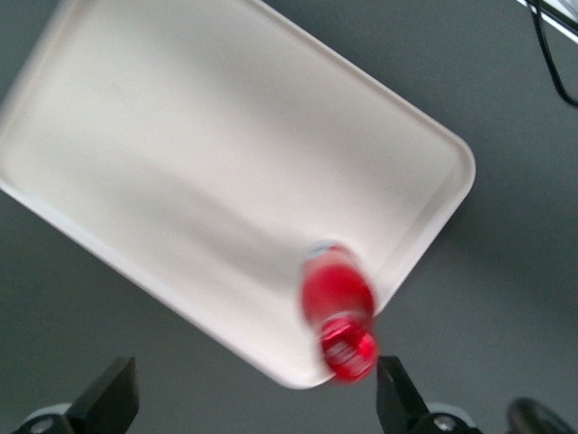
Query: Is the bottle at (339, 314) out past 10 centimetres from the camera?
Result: Yes.
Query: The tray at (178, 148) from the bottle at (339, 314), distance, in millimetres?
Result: 224 millimetres.
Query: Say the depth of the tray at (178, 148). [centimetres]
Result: 37.2 centimetres.
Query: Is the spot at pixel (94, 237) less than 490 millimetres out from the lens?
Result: Yes.
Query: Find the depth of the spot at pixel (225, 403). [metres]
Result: 0.390 metres.
